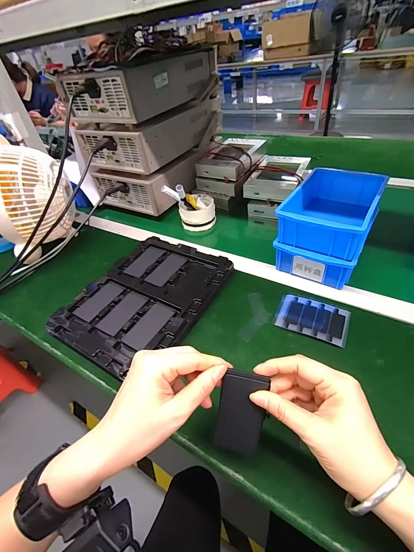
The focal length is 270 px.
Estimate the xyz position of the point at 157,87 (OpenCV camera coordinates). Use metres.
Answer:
(-0.106, -0.402, 0.575)

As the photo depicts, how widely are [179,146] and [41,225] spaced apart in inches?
15.07

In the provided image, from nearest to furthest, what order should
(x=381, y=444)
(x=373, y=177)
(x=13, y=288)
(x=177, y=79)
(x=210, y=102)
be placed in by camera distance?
(x=381, y=444) → (x=373, y=177) → (x=13, y=288) → (x=177, y=79) → (x=210, y=102)

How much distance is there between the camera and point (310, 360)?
23.7 cm

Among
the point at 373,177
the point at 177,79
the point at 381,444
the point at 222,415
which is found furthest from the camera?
the point at 177,79

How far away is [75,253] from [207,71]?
0.576 metres

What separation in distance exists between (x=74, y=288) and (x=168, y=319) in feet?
0.803

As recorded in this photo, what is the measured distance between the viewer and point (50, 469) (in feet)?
0.733

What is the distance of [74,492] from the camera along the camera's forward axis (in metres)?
0.210

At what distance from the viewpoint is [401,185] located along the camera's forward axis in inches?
27.69

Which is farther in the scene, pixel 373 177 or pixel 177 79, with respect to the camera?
pixel 177 79

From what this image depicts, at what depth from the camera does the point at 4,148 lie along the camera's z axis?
0.564 meters

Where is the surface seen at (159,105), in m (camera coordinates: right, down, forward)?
(-0.105, -0.379, 0.599)

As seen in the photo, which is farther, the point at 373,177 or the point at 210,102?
the point at 210,102

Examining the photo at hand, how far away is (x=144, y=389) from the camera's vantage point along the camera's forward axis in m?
0.220

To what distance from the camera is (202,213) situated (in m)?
0.633

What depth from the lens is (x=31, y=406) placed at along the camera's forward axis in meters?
1.199

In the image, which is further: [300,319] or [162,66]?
[162,66]

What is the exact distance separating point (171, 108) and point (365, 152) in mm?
685

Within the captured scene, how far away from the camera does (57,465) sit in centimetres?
22.4

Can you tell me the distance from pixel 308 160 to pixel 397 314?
478 millimetres

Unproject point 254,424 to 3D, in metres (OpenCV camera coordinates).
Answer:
(0.047, 0.144, 0.262)

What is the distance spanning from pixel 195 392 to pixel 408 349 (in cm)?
31.9
